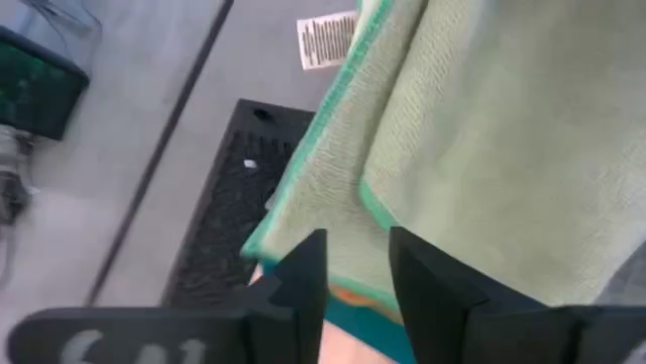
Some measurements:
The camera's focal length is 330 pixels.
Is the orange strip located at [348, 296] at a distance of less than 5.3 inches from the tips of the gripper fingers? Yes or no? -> Yes
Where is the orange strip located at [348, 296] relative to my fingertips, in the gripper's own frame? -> Right by 0.1 inches / down by 2.3 inches / forward by 1.7 inches
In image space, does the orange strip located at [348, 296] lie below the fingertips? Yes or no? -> Yes
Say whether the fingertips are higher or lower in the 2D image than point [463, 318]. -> Higher
